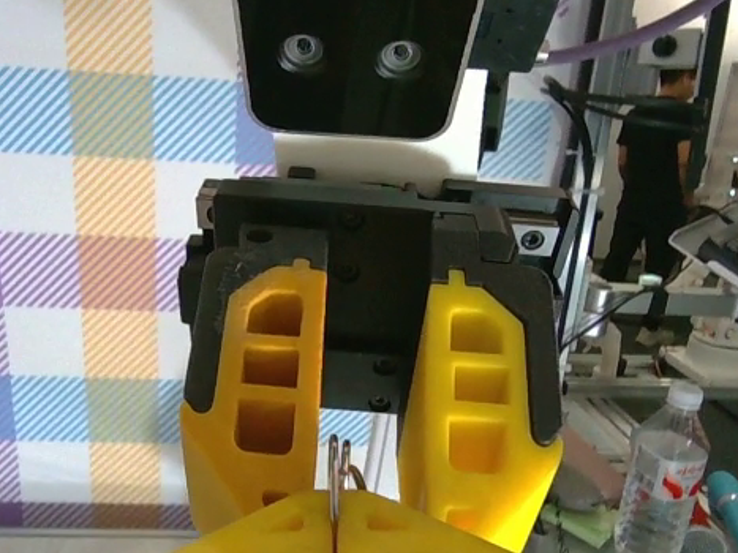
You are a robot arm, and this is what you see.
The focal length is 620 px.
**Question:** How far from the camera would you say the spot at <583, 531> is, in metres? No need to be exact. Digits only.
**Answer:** 0.77

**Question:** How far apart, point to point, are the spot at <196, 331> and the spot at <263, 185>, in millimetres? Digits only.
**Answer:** 47

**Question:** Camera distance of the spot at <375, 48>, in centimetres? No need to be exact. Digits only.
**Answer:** 12

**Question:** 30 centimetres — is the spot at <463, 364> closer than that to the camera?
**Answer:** yes

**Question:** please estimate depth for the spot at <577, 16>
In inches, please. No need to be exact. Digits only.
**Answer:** 27

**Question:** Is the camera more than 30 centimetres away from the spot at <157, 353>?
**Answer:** yes

